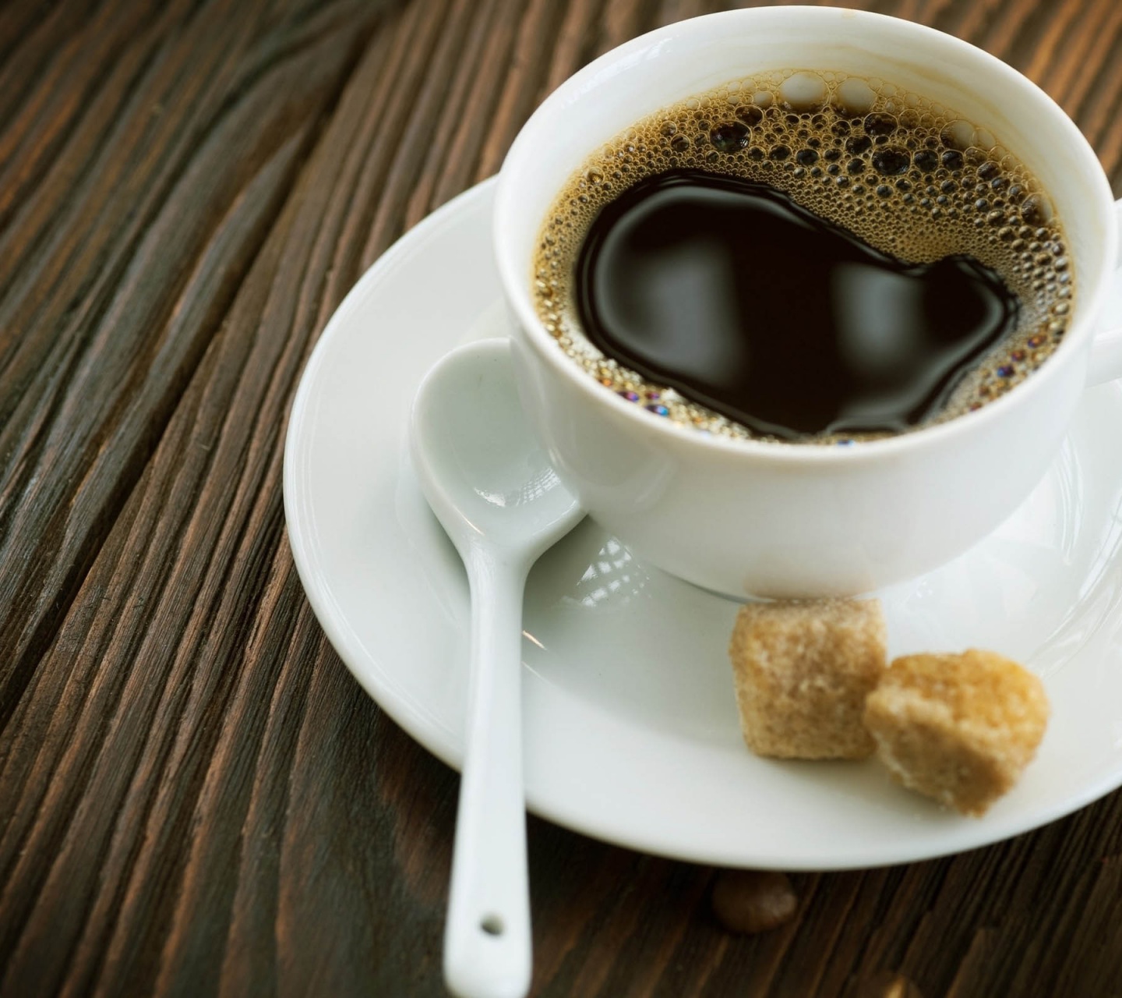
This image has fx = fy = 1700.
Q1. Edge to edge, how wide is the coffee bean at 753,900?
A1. 1.0 centimetres.

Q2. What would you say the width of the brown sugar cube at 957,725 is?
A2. 2.2 centimetres.

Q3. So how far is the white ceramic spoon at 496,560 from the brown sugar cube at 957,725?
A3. 8.0 centimetres.

